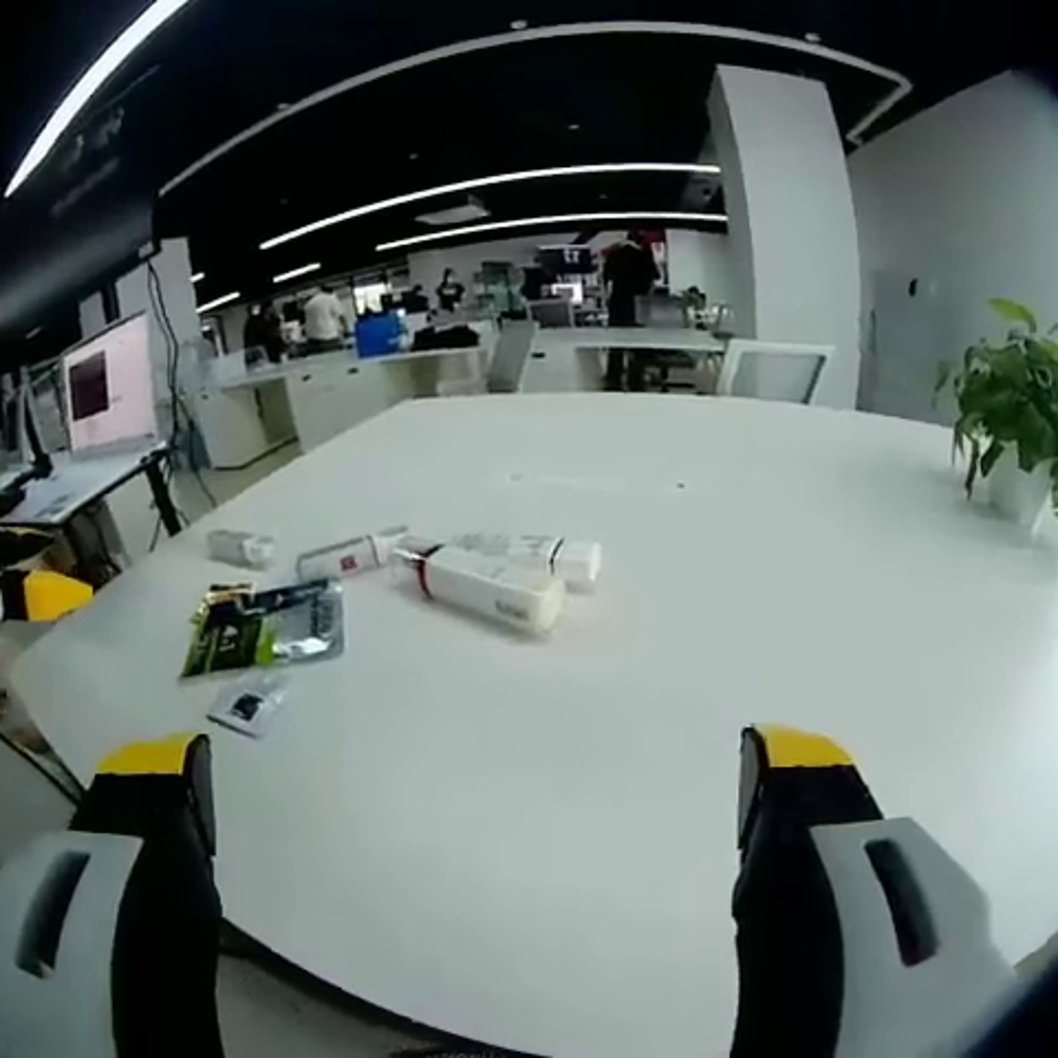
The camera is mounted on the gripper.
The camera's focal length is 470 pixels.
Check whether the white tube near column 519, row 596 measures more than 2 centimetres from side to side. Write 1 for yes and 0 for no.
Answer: 1
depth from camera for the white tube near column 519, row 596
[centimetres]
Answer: I'd estimate 35.3 centimetres.
